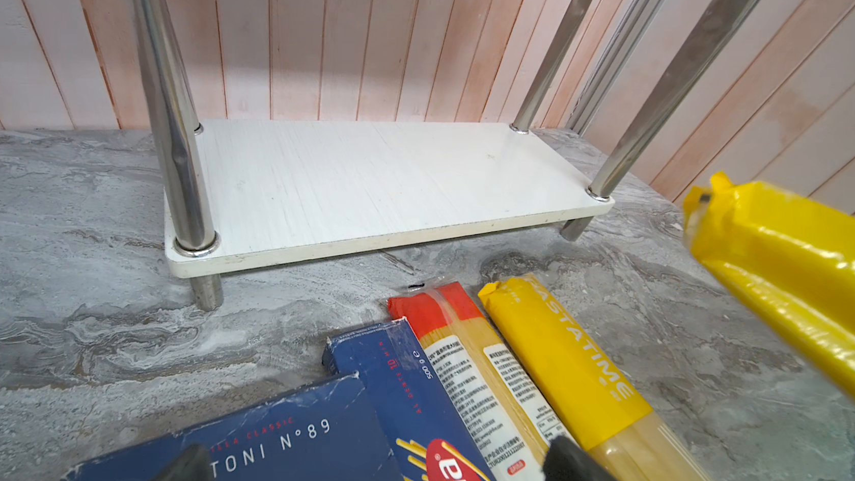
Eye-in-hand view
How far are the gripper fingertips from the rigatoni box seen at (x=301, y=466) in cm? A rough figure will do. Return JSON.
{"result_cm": 9}
